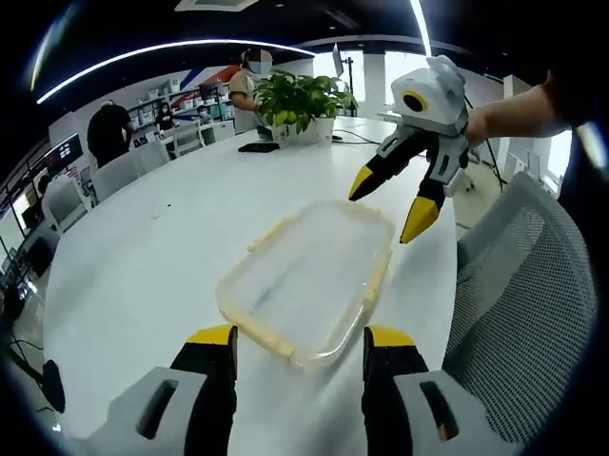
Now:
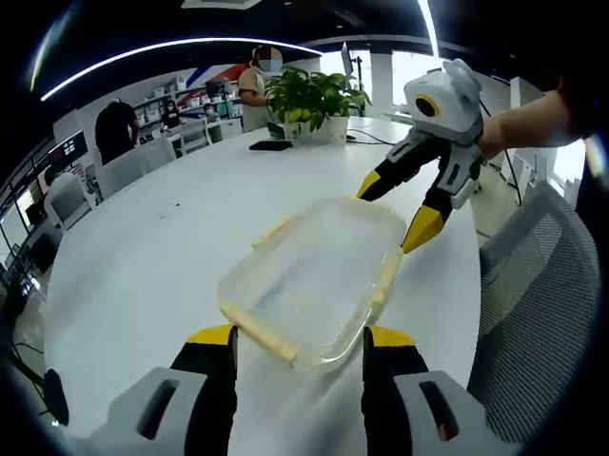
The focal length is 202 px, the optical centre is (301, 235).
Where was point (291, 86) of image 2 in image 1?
[279, 90]
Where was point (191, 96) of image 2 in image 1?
[185, 98]
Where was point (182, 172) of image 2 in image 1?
[175, 174]
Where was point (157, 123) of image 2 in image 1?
[151, 125]
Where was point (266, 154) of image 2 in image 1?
[255, 156]
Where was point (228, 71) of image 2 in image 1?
[222, 73]
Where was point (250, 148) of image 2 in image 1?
[239, 150]
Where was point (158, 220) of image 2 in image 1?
[152, 221]
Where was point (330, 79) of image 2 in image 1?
[316, 81]
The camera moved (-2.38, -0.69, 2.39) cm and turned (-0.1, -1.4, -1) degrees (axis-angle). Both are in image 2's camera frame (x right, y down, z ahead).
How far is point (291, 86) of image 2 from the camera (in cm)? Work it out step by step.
In image 1: (279, 90)
Lens distortion: too large to triangulate
Depth: about 58.1 cm
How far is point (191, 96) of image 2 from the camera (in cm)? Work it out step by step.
In image 1: (185, 98)
Lens distortion: too large to triangulate
Depth: about 414.1 cm
